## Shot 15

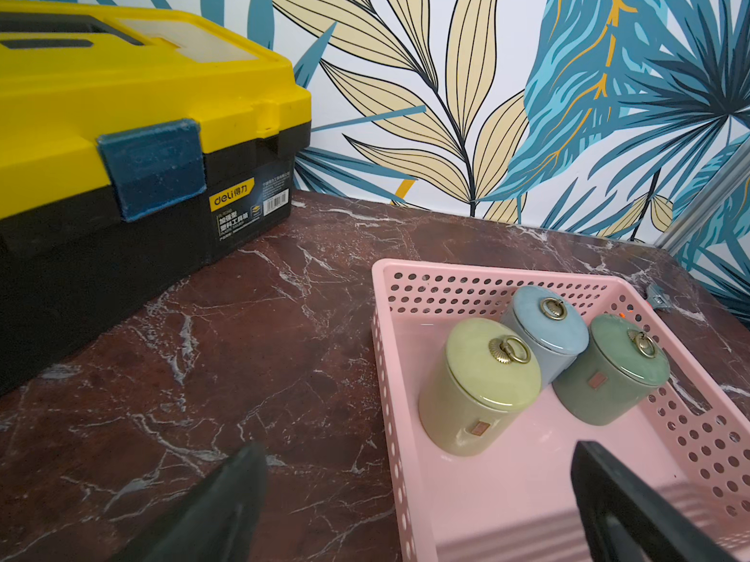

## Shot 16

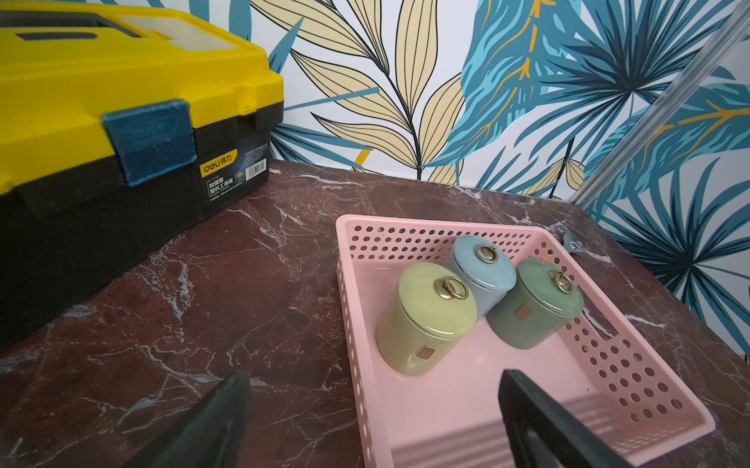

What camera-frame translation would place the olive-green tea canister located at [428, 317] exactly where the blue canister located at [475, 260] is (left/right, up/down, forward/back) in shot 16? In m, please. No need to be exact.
right: 0.07 meters / up: 0.04 meters / forward: 0.07 meters

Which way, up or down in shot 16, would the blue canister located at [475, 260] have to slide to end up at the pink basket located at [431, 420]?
down

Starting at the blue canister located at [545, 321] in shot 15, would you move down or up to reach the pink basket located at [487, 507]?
down

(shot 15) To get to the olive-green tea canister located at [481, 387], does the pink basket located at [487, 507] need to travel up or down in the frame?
up

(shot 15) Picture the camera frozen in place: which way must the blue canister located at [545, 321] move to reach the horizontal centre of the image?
left

